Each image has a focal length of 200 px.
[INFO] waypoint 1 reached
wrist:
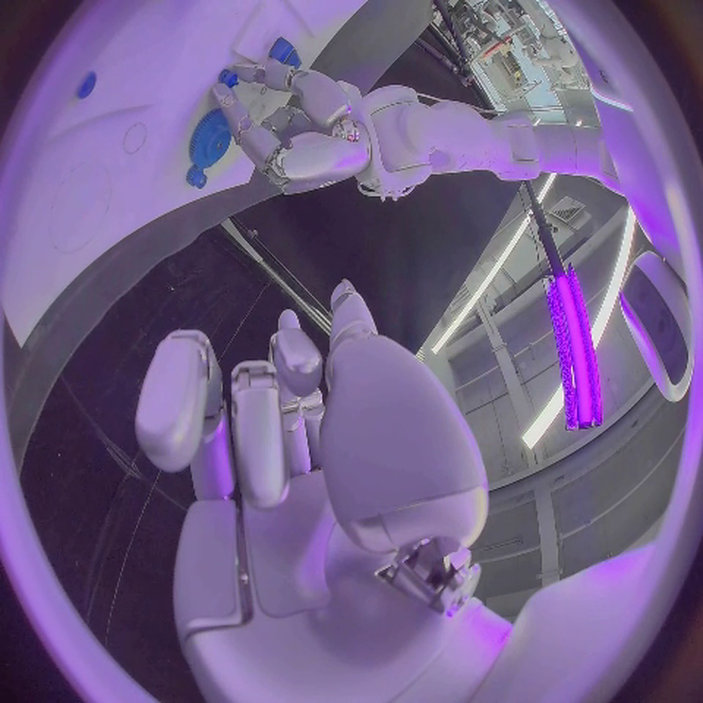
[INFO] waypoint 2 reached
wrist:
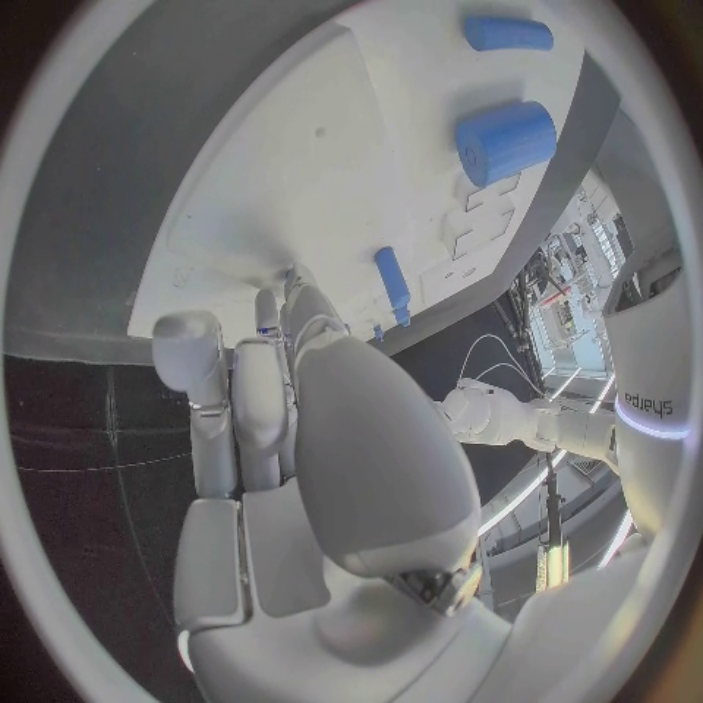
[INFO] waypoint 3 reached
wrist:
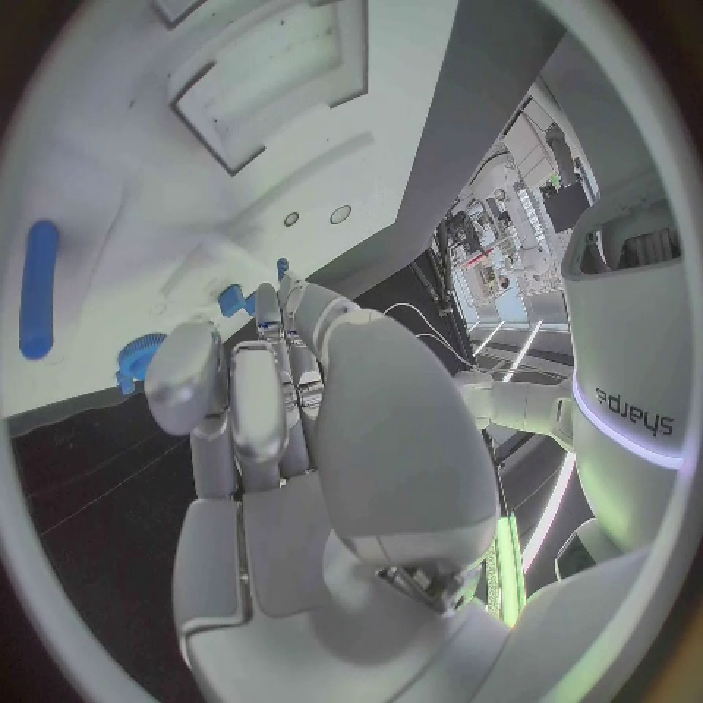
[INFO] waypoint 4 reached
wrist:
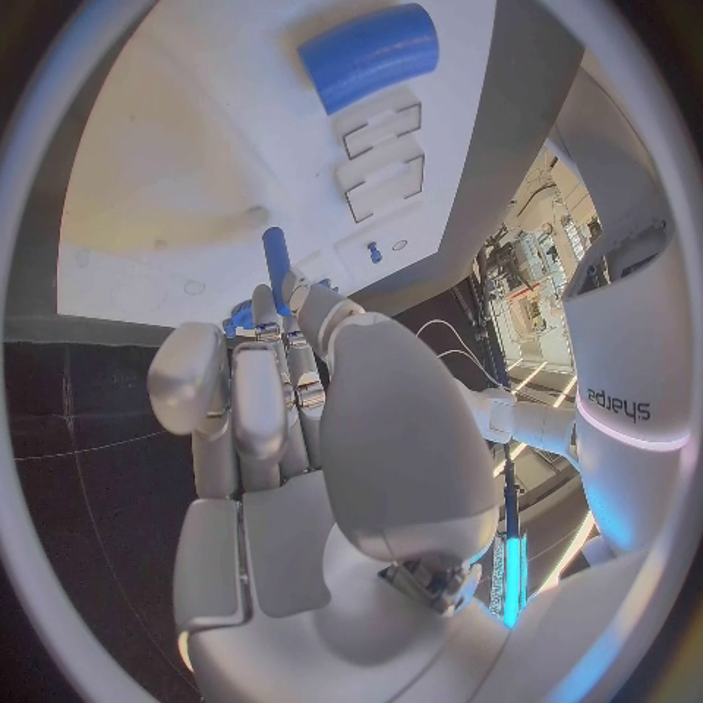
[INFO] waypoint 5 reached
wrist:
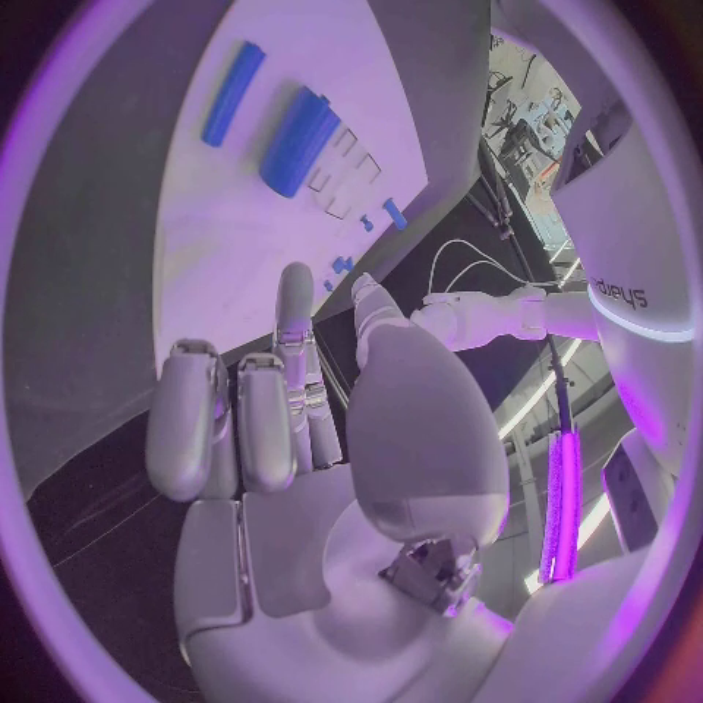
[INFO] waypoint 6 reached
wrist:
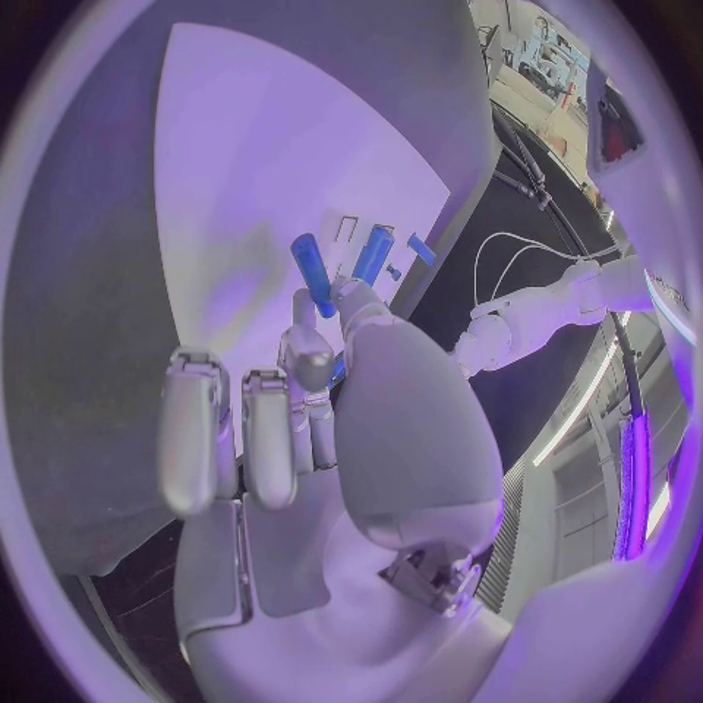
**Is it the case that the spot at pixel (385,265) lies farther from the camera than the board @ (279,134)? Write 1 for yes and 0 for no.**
1

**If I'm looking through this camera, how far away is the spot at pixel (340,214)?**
roughly 14.2 centimeters

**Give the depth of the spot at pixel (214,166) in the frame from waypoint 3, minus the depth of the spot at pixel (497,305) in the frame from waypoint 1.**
-248.2 centimeters

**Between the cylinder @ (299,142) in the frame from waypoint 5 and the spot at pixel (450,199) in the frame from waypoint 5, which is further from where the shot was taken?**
the spot at pixel (450,199) in the frame from waypoint 5

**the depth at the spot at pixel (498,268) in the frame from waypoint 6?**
roughly 59.8 centimeters

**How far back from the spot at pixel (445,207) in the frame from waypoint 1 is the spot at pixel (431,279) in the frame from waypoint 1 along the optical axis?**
roughly 19.4 centimeters

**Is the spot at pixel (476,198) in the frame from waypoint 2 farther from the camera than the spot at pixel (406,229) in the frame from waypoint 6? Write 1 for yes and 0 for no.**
0

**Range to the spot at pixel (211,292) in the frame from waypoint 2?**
roughly 13.7 centimeters

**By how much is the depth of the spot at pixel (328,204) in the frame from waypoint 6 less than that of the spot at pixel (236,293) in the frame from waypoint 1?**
65.6 centimeters

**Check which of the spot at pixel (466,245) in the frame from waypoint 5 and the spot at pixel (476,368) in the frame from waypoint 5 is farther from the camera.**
the spot at pixel (476,368) in the frame from waypoint 5

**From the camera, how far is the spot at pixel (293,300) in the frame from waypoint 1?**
roughly 99.5 centimeters

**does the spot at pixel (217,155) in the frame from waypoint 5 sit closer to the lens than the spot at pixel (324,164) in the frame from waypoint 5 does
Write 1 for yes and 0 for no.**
1

